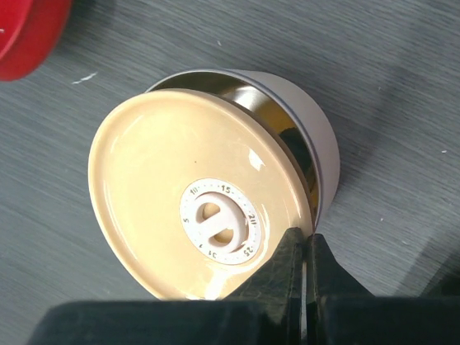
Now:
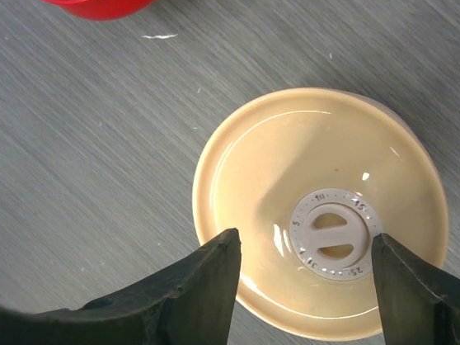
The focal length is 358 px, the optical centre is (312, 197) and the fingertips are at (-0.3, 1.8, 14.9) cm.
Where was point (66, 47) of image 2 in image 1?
[19, 114]
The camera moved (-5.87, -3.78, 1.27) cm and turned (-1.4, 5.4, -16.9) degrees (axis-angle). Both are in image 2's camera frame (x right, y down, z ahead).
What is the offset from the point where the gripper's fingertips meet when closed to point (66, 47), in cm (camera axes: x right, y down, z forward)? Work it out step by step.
Same point in image 1: (19, 114)
Lens distortion: small
With the camera's turn undone = (19, 114) rotated by (1.4, -5.4, 16.9) degrees = (-2, 3)
Disparity in x = -2 - 66 = -68 px
Pixels from centre = -2 - 312 = -314 px
Depth = (focal length * move right - pixels from centre * move ahead) / disparity = (358 * (-5.87) - (-314) * 1.27) / (-68) = (-2101.46 - (-398.78)) / (-68) = -1702.68 / (-68) = 25.0 cm
Right of the camera ≈ -17.4 cm
Down from the camera ≈ -10.6 cm
Offset = (right, down, depth) - fingertips = (-17.4, -10.6, 25.0) - (-0.3, 1.8, 14.9) = (-17.1, -12.4, 10.1) cm
If I closed now, would that point be between the fingertips? no
